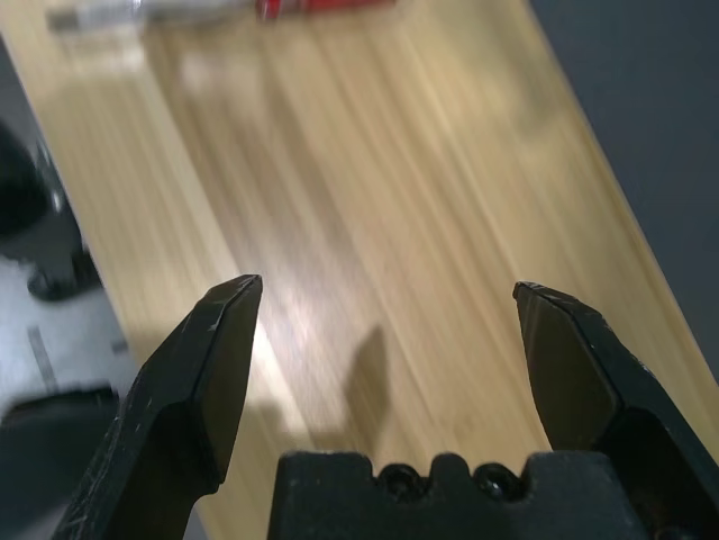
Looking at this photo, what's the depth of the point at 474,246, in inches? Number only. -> 9.3
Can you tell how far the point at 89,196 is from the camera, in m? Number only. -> 0.195
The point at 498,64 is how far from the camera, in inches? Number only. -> 10.7
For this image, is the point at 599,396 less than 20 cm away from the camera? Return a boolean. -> True
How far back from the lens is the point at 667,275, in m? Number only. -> 0.264
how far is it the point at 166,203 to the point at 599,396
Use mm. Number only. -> 185
